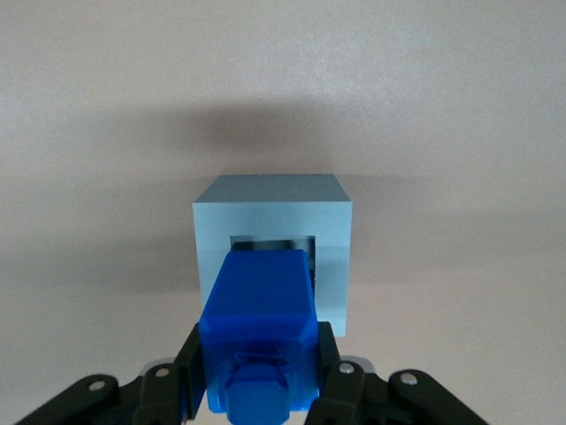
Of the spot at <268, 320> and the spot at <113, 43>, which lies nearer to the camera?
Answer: the spot at <268, 320>
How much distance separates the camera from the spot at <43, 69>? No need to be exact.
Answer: about 0.24 meters
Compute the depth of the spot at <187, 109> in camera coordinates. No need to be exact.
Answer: about 0.25 meters
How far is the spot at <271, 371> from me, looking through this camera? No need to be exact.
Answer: about 0.12 meters
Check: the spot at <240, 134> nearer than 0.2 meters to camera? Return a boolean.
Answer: false
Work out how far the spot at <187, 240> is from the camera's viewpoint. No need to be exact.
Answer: about 0.29 meters
